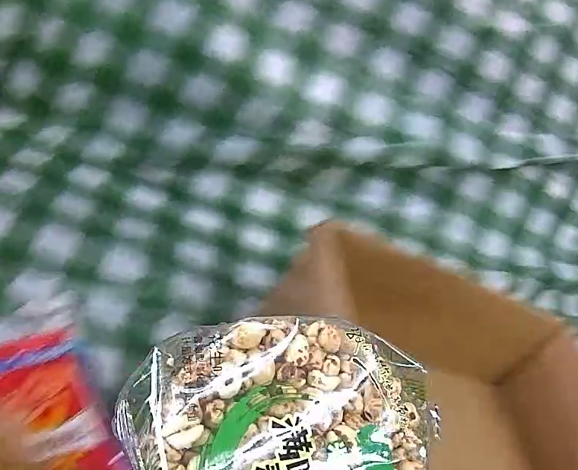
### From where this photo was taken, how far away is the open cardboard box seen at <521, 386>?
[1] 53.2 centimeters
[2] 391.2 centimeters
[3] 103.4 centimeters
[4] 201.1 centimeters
[1] 53.2 centimeters

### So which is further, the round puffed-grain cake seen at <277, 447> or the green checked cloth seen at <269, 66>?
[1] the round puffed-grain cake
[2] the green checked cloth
[2] the green checked cloth

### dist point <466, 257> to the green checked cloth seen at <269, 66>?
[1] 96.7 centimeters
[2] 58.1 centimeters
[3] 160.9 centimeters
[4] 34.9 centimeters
[4] 34.9 centimeters

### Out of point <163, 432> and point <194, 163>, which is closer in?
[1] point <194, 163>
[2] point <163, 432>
[2] point <163, 432>

